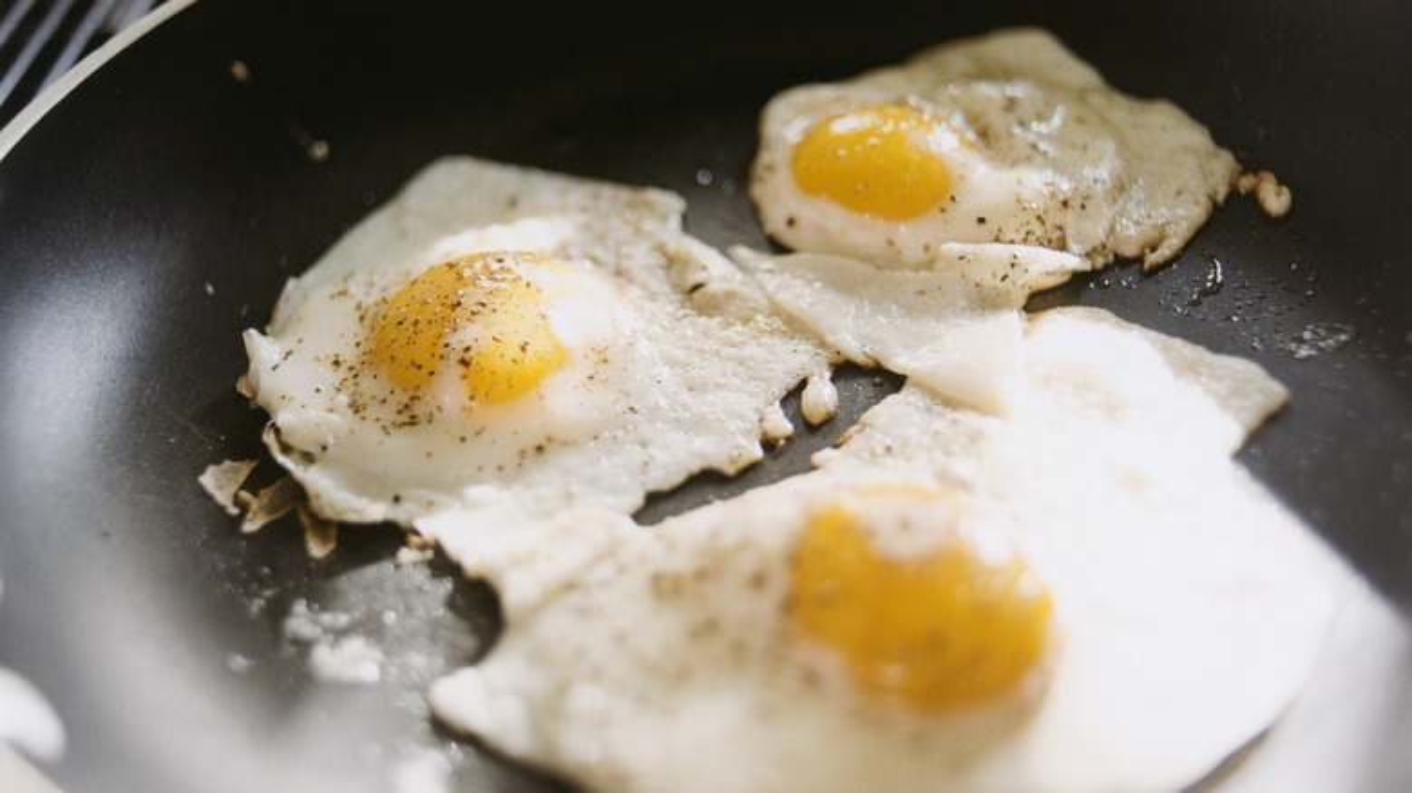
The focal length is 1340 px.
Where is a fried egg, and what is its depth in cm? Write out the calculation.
Location: (518, 353)
Edge pixels: (247, 375), (828, 353)
Apparent size = sqrt((828 - 247)^2 + (375 - 353)^2) = 581 px
True size: about 10.8 cm
Distance from the camera = focal length * true size / apparent size = 1340 * 10.8 / 581 = 24.9 cm
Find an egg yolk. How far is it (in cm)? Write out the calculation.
Location: (918, 609)
Edge pixels: (793, 556), (1039, 659)
Apparent size = sqrt((1039 - 793)^2 + (659 - 556)^2) = 267 px
True size: about 4.0 cm
Distance from the camera = focal length * true size / apparent size = 1340 * 4.0 / 267 = 20.1 cm
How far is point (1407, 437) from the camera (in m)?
0.24
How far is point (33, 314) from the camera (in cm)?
25.0
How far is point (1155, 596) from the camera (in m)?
0.21
